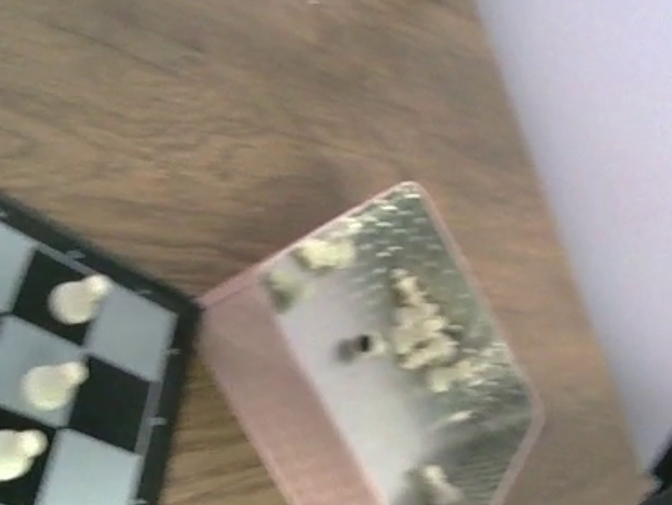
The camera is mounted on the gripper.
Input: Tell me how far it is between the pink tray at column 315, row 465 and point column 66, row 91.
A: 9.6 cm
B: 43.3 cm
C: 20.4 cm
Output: C
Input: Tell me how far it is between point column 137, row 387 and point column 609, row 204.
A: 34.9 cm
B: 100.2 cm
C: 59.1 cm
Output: C
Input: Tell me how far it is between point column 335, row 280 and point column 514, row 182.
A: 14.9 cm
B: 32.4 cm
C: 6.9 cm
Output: B
